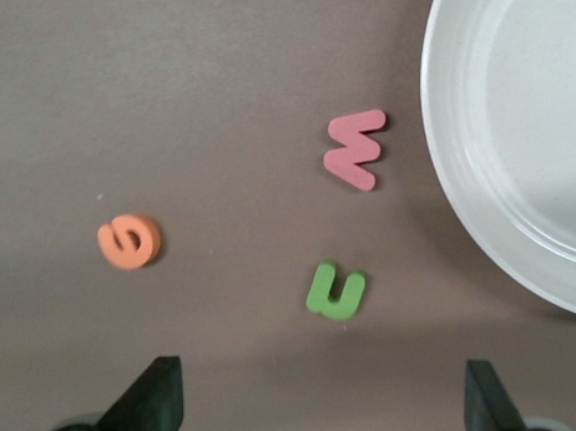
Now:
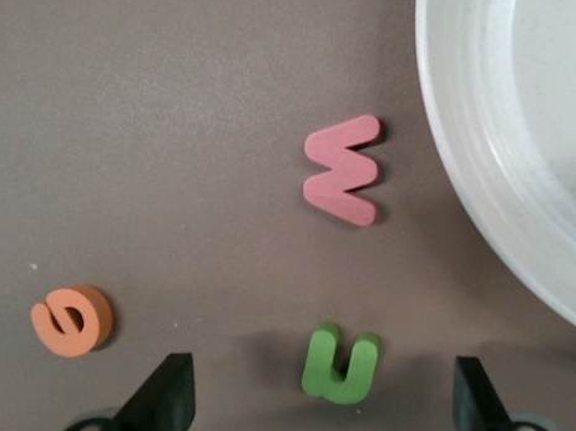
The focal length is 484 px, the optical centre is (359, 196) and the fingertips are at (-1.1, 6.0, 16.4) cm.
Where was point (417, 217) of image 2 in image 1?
[404, 187]
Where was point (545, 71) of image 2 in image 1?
[508, 93]
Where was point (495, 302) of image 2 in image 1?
[454, 253]
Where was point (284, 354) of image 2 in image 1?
[294, 279]
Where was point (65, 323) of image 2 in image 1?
[125, 242]
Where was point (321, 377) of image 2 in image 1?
[321, 299]
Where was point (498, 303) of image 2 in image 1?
[456, 254]
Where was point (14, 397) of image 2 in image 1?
[75, 298]
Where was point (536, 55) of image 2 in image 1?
[504, 81]
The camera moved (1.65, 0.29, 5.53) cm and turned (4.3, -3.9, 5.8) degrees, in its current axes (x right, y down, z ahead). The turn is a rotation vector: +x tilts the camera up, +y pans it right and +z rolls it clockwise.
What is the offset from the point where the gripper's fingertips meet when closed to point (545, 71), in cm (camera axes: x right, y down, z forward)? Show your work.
In image 1: (508, 93)
Lens distortion: small
Without the rotation = (508, 93) rotated by (-4.3, 3.9, -5.8) degrees = (533, 112)
Parallax in y = 112 − 71 = 41 px
Pixels from centre = 112 − 196 = -84 px
Depth = (focal length × move down − pixels from centre × move ahead) / parallax = (484 × 0.29 − (-84) × 5.53) / 41 = (140.36 − (-464.52)) / 41 = 604.88 / 41 = 14.8 cm
Right of the camera = (x − centre x) × depth / focal length = (545 − 359) × 14.8 / 484 = 5.7 cm
Down from the camera = (y − centre y) × depth / focal length = (71 − 196) × 14.8 / 484 = -3.8 cm
Offset = (right, down, depth) − fingertips = (5.7, -3.8, 14.8) − (-1.1, 6.0, 16.4) = (6.8, -9.8, -1.6) cm
Between the fingers? no
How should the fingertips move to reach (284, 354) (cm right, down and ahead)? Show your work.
In image 1: (294, 279)
Lens distortion: small
Without the rotation = (294, 279) rotated by (-4.3, 3.9, -5.8) degrees = (337, 321)
Parallax in x = 337 − 284 = 53 px
Pixels from centre = 337 − 359 = -22 px
Depth = (focal length × move right − pixels from centre × move ahead) / parallax = (484 × 1.65 − (-22) × 5.53) / 53 = (798.6 − (-121.66)) / 53 = 920.26 / 53 = 17.4 cm
Right of the camera = (x − centre x) × depth / focal length = (284 − 359) × 17.4 / 484 = -2.7 cm
Down from the camera = (y − centre y) × depth / focal length = (354 − 196) × 17.4 / 484 = 5.7 cm
Offset = (right, down, depth) − fingertips = (-2.7, 5.7, 17.4) − (-1.1, 6.0, 16.4) = (-1.6, -0.3, 1.0) cm
Between the fingers? maybe
